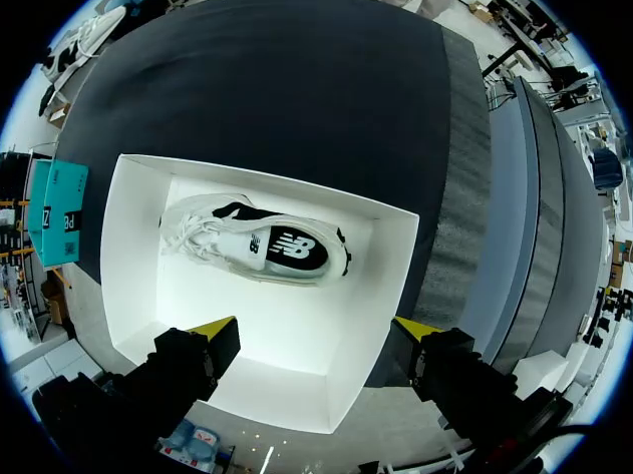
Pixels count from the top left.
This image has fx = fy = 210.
### What's the distance from my viewpoint to the surface at (174, 316)?
32.6 centimetres.

### Depth to the surface at (284, 367), please.
33.2 centimetres.

### Estimate the camera's range to the surface at (387, 156).
31.8 centimetres.

### Which of these is closer to the viewer: the surface at (267, 175) or the surface at (261, 356)?
The surface at (267, 175).

### How much is the distance from the surface at (267, 175) to the surface at (403, 86)?
34.6 centimetres.

### In this picture, how far from the camera is the surface at (403, 86)?
31.1 centimetres.

